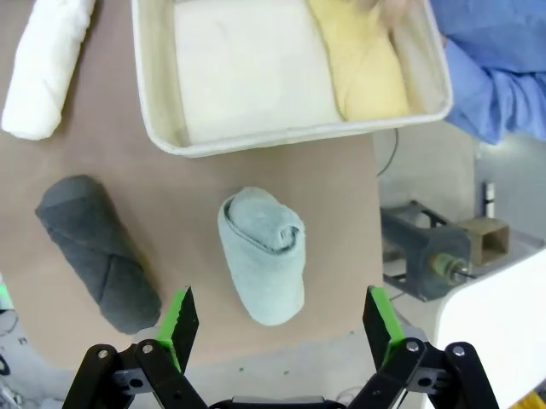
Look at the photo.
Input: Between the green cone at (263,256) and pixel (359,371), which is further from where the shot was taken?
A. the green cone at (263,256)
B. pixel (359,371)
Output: B. pixel (359,371)
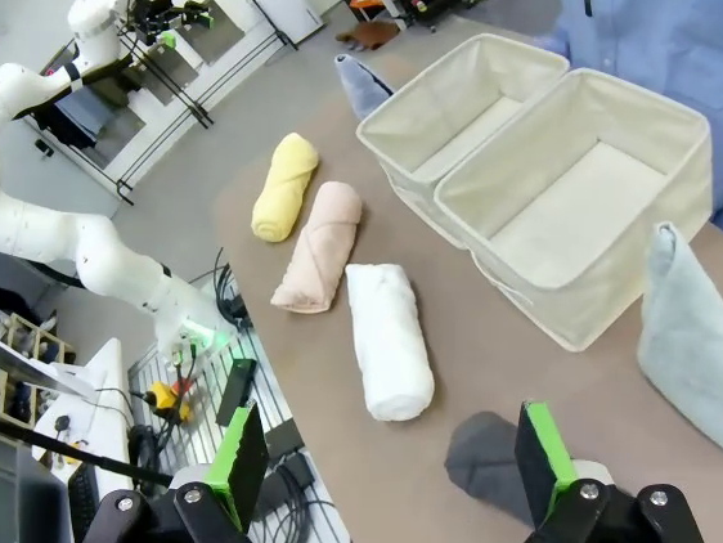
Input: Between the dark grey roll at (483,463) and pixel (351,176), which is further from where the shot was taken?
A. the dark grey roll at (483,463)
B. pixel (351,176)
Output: B. pixel (351,176)
